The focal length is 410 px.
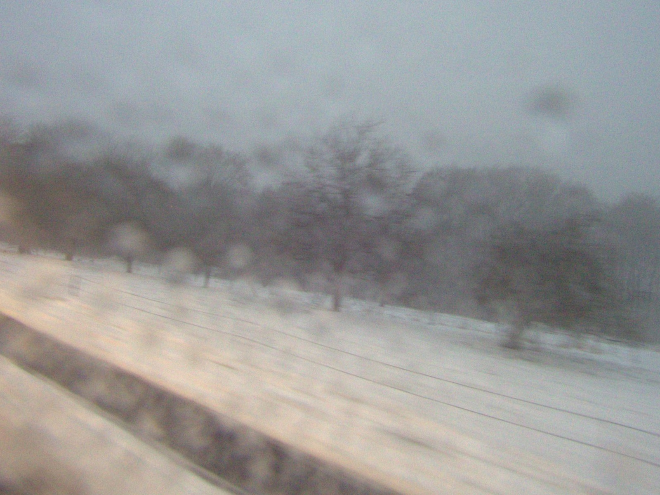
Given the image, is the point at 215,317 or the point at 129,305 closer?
the point at 129,305

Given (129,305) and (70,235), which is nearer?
(129,305)

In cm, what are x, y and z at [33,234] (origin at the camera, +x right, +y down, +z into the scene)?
(-2096, -84, 2890)

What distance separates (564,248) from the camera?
42.4 feet

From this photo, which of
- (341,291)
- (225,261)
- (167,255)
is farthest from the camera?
(167,255)

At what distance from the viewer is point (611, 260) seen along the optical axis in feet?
48.5

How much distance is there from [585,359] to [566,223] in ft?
16.8

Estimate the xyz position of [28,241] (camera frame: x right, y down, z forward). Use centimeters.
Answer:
(-2131, -43, 2892)

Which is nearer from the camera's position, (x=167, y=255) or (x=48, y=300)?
(x=48, y=300)

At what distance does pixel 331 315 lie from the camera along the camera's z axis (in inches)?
680

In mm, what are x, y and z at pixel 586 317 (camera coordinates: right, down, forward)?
(9662, 2525, 15190)

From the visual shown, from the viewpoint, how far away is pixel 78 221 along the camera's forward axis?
26715 mm

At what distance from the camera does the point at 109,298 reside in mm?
8323

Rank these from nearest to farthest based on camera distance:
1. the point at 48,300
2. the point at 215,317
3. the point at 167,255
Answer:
the point at 48,300, the point at 215,317, the point at 167,255

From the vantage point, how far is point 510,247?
1391 cm

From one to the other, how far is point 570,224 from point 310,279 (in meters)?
9.55

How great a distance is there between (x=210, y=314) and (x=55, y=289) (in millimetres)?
3060

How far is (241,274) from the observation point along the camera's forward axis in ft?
72.7

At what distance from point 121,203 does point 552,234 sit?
23.6 m

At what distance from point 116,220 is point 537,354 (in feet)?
89.6

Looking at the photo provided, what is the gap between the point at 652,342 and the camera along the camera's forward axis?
13.2 m

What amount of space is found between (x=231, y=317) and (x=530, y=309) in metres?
9.40

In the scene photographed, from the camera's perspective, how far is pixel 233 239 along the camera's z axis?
73.8 ft
